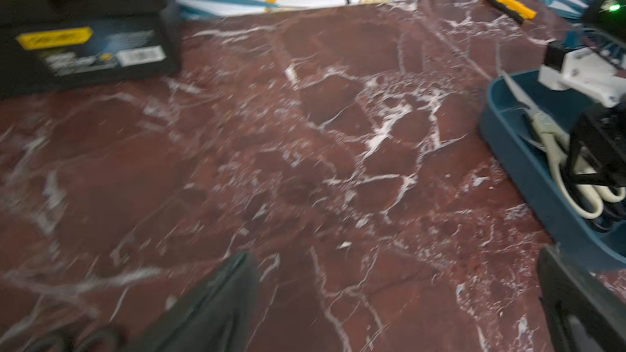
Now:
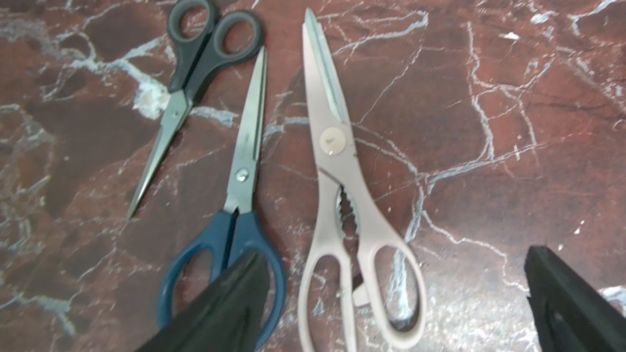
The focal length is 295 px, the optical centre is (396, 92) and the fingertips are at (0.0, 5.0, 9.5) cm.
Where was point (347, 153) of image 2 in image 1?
out of view
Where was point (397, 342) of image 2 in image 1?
out of view
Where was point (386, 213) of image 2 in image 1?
out of view
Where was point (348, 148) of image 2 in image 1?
out of view
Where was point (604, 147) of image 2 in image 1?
[430, 303]
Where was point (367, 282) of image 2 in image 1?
out of view
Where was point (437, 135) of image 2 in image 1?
out of view
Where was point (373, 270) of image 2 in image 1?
out of view
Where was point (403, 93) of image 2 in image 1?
[266, 335]
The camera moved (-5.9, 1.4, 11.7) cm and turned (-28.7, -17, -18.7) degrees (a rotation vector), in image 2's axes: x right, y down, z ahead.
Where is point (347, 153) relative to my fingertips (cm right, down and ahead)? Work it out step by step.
In image 1: out of view, so can't triangulate
Depth by eye: about 18.6 cm
Right of the camera: about -3.1 cm
Down from the camera: about 3.6 cm
From the fingertips = (right, down, depth) - fingertips = (-3.1, 3.6, 18.6) - (0.0, 5.0, 9.5) = (-3.1, -1.4, 9.1) cm
Between the fingers? no
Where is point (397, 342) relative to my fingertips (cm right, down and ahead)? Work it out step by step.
In image 1: out of view, so can't triangulate
Depth by eye: about 16.4 cm
Right of the camera: about 0.1 cm
Down from the camera: about 13.0 cm
From the fingertips = (right, down, depth) - fingertips = (0.1, 13.0, 16.4) - (0.0, 5.0, 9.5) = (0.1, 8.0, 6.9) cm
Between the fingers? no
